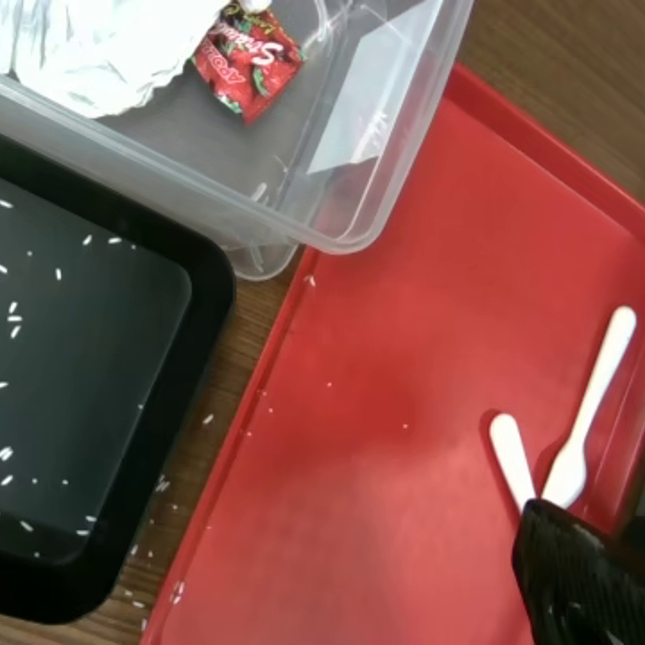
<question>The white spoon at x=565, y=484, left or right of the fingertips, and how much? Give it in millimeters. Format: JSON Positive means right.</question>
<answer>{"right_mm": 223}</answer>
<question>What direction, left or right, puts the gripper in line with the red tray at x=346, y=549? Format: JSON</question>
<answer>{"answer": "right"}</answer>
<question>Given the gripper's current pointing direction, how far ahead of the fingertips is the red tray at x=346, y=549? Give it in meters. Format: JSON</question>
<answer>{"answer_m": 0.182}</answer>
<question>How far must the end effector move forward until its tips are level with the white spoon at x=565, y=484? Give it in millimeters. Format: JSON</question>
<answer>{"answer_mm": 236}</answer>
